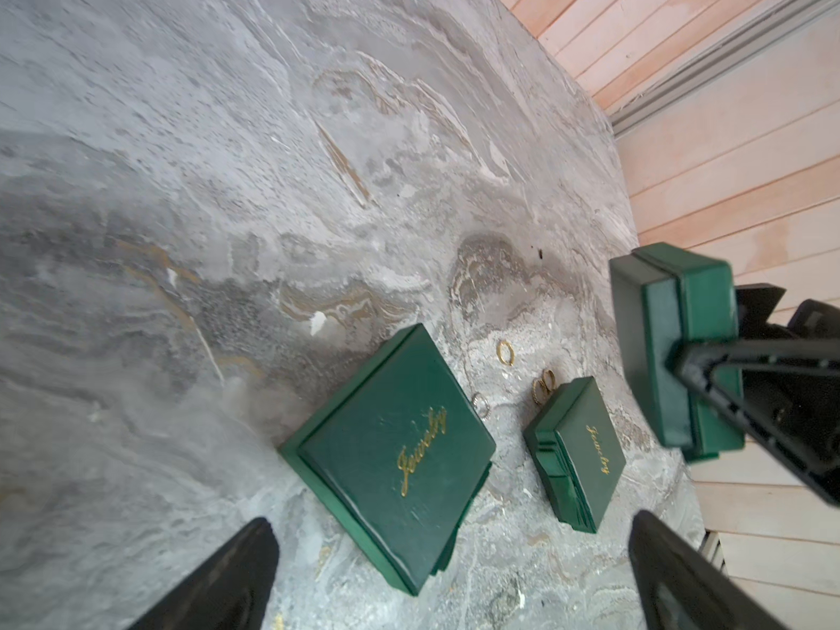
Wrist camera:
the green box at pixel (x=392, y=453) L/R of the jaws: Left
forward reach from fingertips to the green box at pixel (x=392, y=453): 0.056 meters
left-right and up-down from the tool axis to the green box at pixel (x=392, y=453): Left by 0.026 meters, down by 0.031 meters
